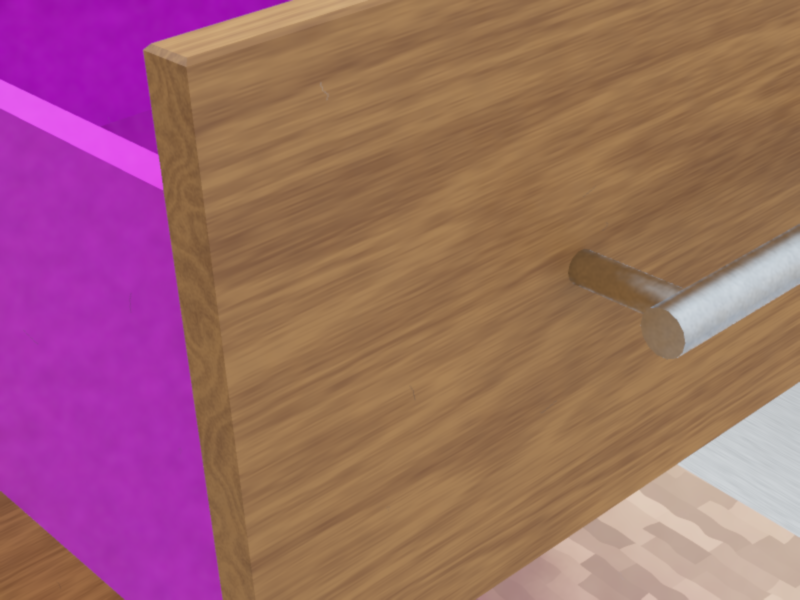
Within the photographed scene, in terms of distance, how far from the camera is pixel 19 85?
543 millimetres

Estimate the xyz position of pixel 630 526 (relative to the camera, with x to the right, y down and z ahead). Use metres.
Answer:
(0.101, 0.099, 0.623)

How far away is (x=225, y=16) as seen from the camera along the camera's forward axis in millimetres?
597

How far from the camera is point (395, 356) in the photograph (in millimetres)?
271

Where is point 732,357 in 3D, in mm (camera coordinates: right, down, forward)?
(84, 14, 357)

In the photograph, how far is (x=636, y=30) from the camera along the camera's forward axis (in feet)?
0.942

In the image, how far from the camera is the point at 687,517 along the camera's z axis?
626mm

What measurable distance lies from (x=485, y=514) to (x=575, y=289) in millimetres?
53

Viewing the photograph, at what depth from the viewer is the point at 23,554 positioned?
18.44 inches

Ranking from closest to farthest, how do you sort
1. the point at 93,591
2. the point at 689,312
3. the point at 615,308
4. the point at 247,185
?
the point at 247,185 < the point at 689,312 < the point at 615,308 < the point at 93,591

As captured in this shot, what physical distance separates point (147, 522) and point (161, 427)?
0.106ft

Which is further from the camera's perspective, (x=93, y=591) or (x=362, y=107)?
(x=93, y=591)

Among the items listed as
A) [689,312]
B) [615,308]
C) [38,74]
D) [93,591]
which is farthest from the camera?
[38,74]

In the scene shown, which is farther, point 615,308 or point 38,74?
point 38,74

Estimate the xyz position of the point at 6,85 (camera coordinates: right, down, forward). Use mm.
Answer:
(-80, -44, 289)

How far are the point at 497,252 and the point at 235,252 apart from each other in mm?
65

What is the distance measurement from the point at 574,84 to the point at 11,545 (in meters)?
0.274

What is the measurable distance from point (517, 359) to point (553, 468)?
36 millimetres

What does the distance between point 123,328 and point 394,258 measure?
0.055 meters

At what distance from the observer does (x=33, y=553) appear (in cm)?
47.1

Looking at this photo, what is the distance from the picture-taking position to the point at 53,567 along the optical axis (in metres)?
0.479

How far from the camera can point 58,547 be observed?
0.477 m

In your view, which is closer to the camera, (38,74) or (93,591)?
(93,591)
